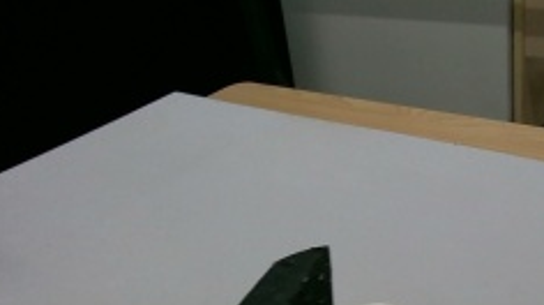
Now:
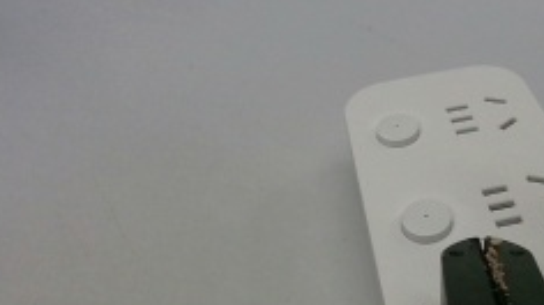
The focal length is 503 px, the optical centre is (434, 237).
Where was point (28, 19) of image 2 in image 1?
[36, 255]
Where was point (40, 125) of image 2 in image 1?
out of view
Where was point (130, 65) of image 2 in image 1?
[116, 295]
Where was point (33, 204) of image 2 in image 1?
out of view
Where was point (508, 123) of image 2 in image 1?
out of view
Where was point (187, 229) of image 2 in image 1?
out of view
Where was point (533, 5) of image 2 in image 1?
[435, 220]
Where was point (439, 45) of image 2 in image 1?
[359, 263]
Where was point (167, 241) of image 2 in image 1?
out of view
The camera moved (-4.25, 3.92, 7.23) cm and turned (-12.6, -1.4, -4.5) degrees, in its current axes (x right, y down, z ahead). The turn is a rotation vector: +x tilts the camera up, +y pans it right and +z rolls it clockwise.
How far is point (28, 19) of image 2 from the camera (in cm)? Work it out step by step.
Match in image 1: (36, 255)
Lens distortion: small
Corrected for the turn = (36, 255) rotated by (12.6, 1.4, 4.5) degrees = (51, 113)
Parallax in y = 113 - 19 = 94 px
Pixels from centre = 113 - 237 = -124 px
Depth = (focal length * move down - pixels from centre * move ahead) / parallax = (503 * 3.92 - (-124) * 7.23) / 94 = (1971.76 - (-896.52)) / 94 = 2868.28 / 94 = 30.5 cm
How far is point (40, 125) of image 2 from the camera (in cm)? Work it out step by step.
Match in image 1: out of view, so can't triangulate
Depth by eye: about 23.0 cm
